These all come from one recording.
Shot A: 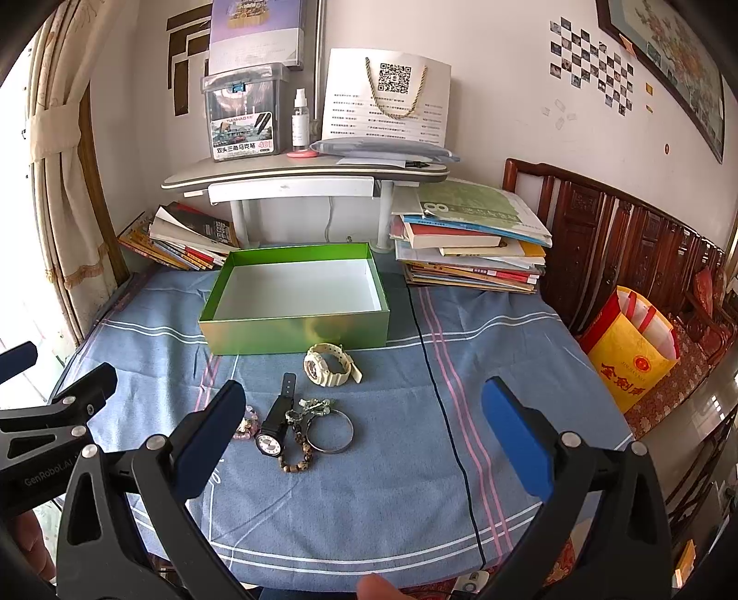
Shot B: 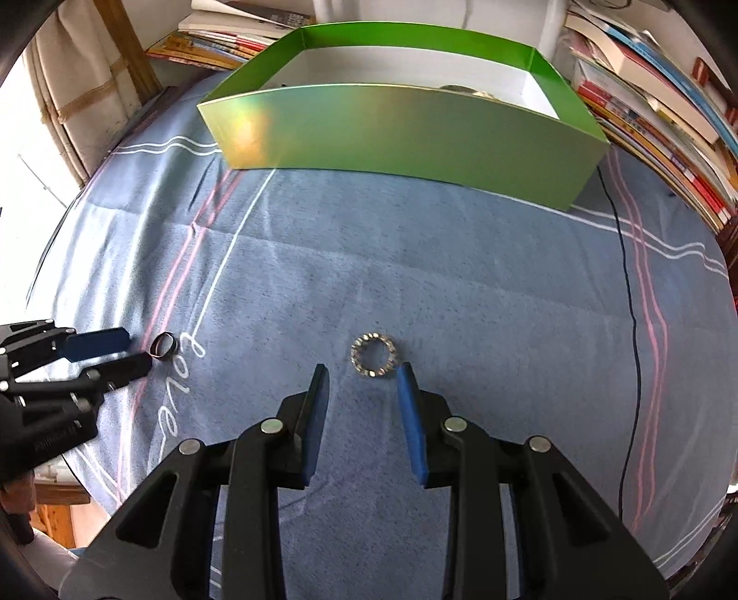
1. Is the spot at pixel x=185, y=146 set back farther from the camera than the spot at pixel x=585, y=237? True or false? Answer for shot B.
true
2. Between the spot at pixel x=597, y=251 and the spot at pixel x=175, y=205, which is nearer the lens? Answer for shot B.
Pretty sure it's the spot at pixel x=597, y=251.
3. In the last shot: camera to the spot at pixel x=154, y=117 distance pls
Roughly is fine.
12 in from the camera.
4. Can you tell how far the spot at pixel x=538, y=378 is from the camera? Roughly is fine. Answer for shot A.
15 in or so.
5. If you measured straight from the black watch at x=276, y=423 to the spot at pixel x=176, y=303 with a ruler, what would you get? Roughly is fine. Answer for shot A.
They're about 14 in apart.
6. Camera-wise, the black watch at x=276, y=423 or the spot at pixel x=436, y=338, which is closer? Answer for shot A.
It's the black watch at x=276, y=423.
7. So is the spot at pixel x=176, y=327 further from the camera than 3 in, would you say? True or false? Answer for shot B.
true
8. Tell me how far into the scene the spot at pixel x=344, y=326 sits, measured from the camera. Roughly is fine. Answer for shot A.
Its depth is about 15 in.
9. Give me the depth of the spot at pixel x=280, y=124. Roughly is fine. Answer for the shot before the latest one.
It's 17 in away.
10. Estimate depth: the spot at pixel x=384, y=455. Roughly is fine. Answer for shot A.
The depth is 12 in.
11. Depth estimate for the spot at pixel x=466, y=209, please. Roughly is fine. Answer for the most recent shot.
It's roughly 7 in from the lens.
